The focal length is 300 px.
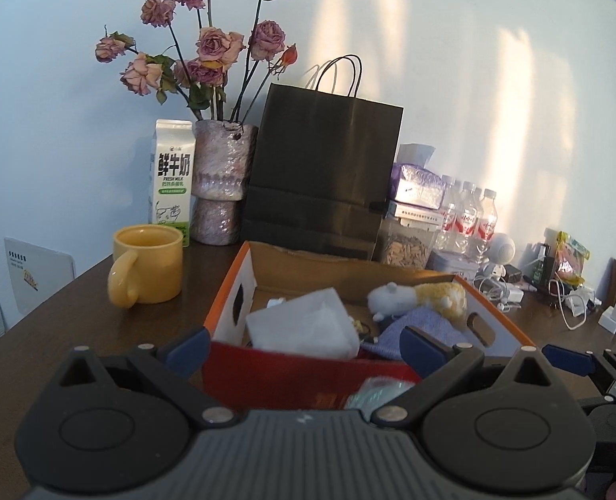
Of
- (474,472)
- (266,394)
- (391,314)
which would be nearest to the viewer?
(474,472)

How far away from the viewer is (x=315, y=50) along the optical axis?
0.545 metres

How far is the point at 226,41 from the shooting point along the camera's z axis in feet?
1.190

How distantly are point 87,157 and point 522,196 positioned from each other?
117.9 centimetres

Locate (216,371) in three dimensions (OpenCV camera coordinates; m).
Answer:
(-0.067, 0.088, 0.196)

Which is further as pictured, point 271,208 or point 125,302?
point 271,208

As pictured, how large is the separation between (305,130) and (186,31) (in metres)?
0.410

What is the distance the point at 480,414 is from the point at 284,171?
51.6 centimetres

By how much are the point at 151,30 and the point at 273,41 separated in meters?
0.412

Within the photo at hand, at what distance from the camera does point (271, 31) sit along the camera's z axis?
38.3cm

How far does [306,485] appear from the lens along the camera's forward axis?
0.038 metres

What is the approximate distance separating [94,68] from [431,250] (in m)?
0.971

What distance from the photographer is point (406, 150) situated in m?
0.581

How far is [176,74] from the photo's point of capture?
0.454 m

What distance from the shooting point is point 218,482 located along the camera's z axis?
0.037 metres

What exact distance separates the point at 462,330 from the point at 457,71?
59.2cm

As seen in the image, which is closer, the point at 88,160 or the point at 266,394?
the point at 266,394

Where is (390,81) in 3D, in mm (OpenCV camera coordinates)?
(184, -377, 568)

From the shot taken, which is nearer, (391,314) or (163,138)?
(391,314)

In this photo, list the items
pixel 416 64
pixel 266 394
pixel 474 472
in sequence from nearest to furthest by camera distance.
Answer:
pixel 474 472 < pixel 266 394 < pixel 416 64

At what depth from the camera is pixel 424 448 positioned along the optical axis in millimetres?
47

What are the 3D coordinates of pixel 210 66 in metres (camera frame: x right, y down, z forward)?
(-0.149, -0.283, 0.377)

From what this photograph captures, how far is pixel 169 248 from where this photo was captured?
326 millimetres
